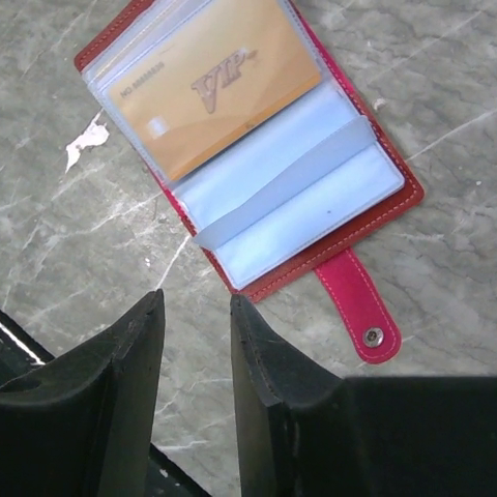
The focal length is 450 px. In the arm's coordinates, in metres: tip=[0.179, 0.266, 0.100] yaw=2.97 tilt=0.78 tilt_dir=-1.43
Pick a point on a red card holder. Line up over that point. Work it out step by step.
Red card holder: pixel (327, 258)
Where the gripper would land: (248, 262)
Gap right in the image ≈ 0.038 m
Gap up in the image ≈ 0.004 m
Image right, in the arm's axes = (cos(yaw), sin(yaw)) = (cos(2.97), sin(2.97)) = (-0.985, 0.171)
Image up, in the arm's axes = (-sin(yaw), cos(yaw)) = (-0.171, -0.985)
Move = gap right * image right + gap up * image up = 0.038 * (-0.985, 0.171) + 0.004 * (-0.171, -0.985) = (-0.038, 0.003) m
New position = tip + move = (0.179, 0.266) + (-0.038, 0.003) = (0.141, 0.269) m
Distance to move = sqrt((-0.038)^2 + 0.003^2) = 0.038 m
Lined up already (within 0.02 m)? 0.038 >= 0.02, so no
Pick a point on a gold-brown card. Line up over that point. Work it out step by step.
Gold-brown card: pixel (230, 69)
Where the gripper would land: (248, 262)
Gap right in the image ≈ -0.006 m
Gap up in the image ≈ 0.090 m
Image right, in the arm's axes = (cos(yaw), sin(yaw)) = (cos(2.97), sin(2.97)) = (-0.985, 0.171)
Image up, in the arm's axes = (-sin(yaw), cos(yaw)) = (-0.171, -0.985)
Move = gap right * image right + gap up * image up = -0.006 * (-0.985, 0.171) + 0.090 * (-0.171, -0.985) = (-0.009, -0.090) m
New position = tip + move = (0.179, 0.266) + (-0.009, -0.090) = (0.170, 0.176) m
Distance to move = sqrt((-0.009)^2 + (-0.090)^2) = 0.090 m
Lined up already (within 0.02 m)? 0.090 >= 0.02, so no
